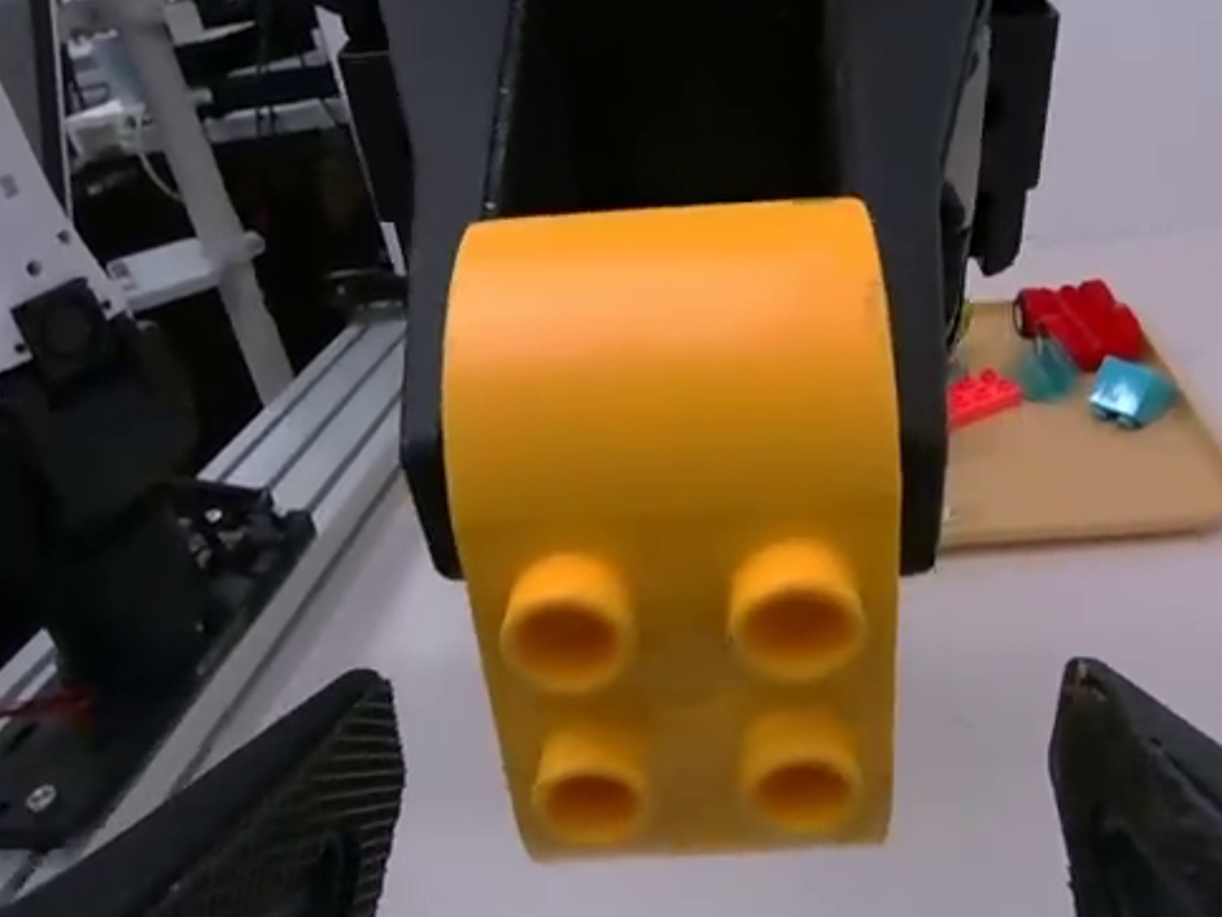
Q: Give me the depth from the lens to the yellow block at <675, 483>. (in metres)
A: About 0.067 metres.
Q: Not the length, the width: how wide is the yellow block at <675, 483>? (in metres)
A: About 0.030 metres.
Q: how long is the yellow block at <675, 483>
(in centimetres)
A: About 5.1 centimetres.
